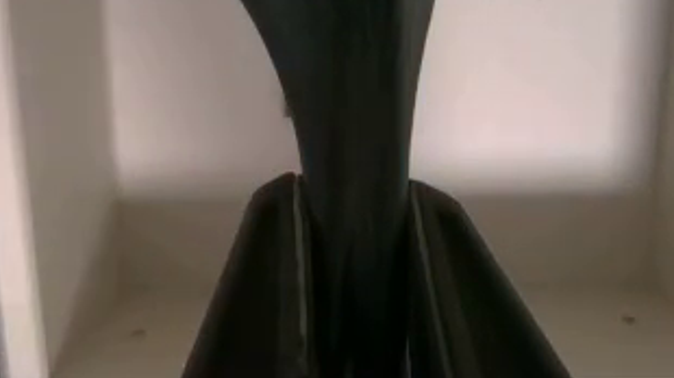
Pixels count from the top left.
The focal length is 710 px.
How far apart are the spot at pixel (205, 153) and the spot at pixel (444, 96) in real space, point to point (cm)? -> 14.8 cm
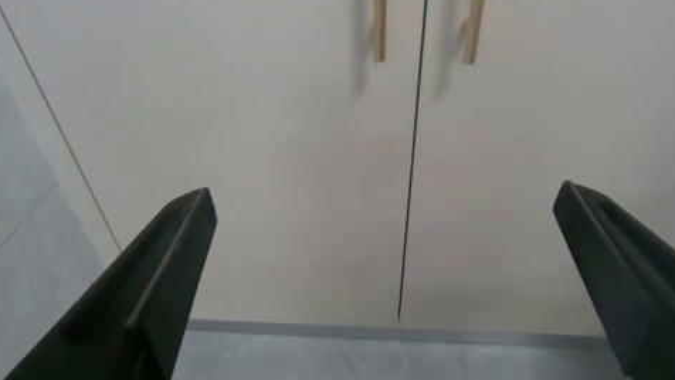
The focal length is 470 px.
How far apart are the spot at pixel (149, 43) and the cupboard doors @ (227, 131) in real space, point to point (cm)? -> 11.6 cm
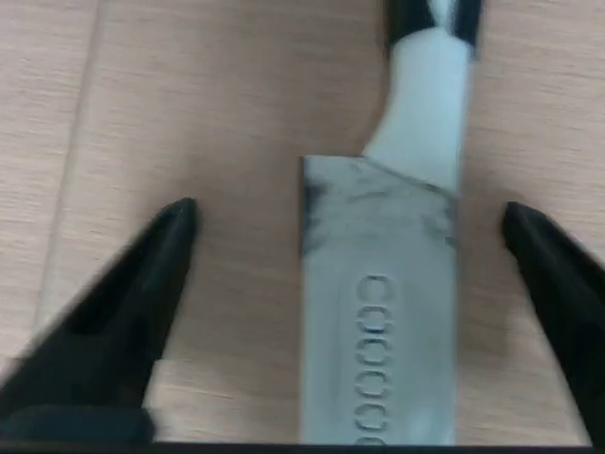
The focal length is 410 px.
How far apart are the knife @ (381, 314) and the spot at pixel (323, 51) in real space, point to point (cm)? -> 10.1 cm
